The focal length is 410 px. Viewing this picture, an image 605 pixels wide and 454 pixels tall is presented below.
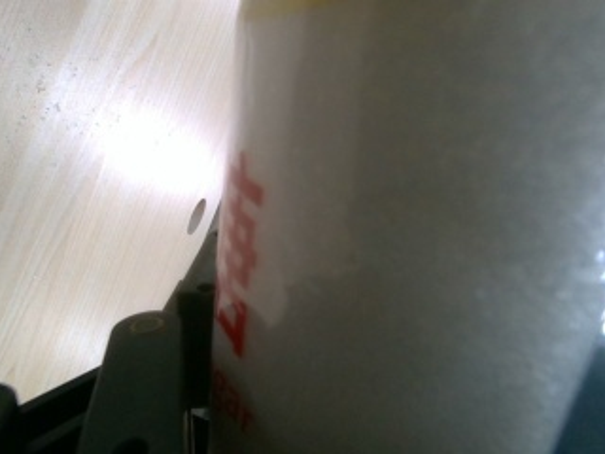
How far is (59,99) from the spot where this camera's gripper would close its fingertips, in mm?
187

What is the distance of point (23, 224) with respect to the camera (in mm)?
226

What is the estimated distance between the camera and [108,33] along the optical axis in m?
0.24

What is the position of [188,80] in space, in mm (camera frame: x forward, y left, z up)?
(374, 105, 134)

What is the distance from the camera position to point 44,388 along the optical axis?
0.33 meters

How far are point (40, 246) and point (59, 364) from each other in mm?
136

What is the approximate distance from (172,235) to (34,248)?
25.9 centimetres

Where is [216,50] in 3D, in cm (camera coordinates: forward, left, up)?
(41.0, 8.6, 17.7)

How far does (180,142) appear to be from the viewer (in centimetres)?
41.0

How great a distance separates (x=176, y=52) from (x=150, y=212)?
154 millimetres

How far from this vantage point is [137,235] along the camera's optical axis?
15.44 inches

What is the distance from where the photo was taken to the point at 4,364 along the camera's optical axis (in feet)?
0.85

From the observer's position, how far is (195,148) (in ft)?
1.52

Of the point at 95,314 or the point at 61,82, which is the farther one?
the point at 95,314

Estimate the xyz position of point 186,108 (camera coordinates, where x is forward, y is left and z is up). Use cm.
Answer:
(39.2, 11.2, 11.3)

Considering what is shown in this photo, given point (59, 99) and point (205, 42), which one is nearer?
point (59, 99)

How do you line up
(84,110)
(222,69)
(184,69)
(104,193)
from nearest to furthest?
(84,110) → (104,193) → (184,69) → (222,69)

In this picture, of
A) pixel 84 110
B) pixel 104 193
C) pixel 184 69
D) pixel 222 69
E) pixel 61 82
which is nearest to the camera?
pixel 61 82

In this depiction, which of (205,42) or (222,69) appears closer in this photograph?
(205,42)

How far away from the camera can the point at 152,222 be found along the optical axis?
0.42 meters

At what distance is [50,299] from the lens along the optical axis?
28.3 cm

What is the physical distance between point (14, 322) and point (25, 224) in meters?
0.07

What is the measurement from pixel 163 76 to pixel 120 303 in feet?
0.75

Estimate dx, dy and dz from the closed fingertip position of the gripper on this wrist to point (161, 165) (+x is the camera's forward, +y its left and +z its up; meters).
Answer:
(0.274, 0.140, 0.065)

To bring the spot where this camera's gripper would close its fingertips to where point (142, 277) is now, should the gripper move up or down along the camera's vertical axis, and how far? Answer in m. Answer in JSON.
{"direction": "down", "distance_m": 0.049}

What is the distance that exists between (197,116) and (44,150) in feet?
0.74
